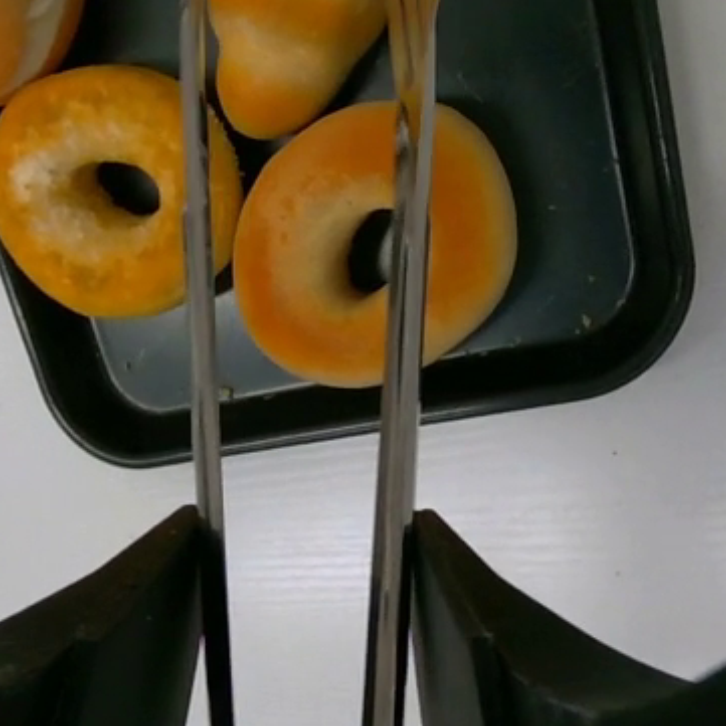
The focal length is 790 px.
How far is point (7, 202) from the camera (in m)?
0.276
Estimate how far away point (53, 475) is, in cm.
35.6
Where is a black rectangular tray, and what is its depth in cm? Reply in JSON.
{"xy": [602, 210], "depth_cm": 24.7}
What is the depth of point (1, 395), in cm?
35.1
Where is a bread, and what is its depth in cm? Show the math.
Pixel: (290, 29)
Edge pixels: (218, 43), (373, 43)
Size in pixels = 373 − 218 = 155 px
Actual size ≈ 4.8 cm
Distance from the camera = focal length × actual size ÷ size in pixels = 790 × 4.8 ÷ 155 = 24.5 cm
